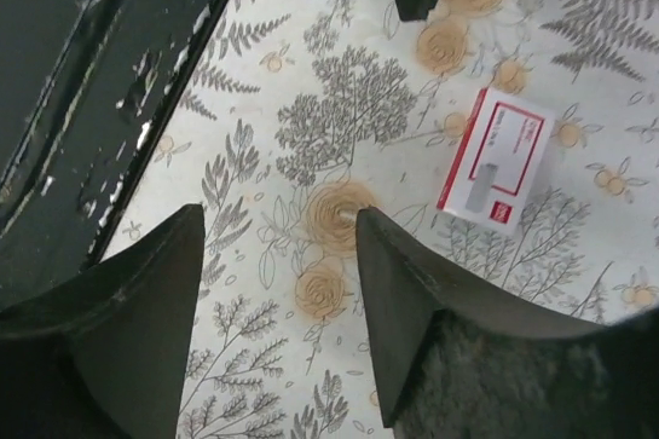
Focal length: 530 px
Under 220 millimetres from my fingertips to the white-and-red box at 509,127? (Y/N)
Y
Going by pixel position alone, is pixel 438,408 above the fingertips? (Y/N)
N
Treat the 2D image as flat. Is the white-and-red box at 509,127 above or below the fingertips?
above
